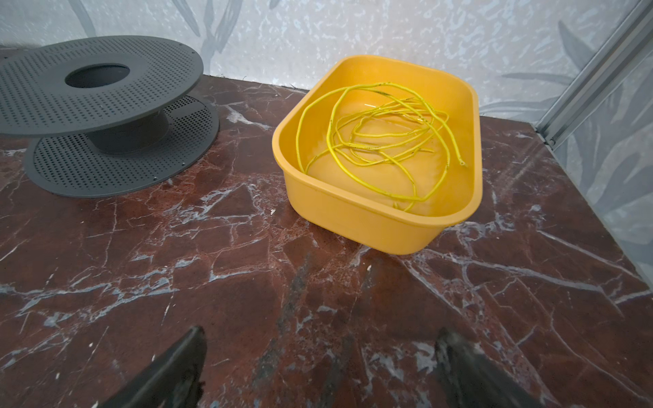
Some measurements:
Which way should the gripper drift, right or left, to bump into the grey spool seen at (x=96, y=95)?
Left.
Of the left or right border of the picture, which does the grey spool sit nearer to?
Left.
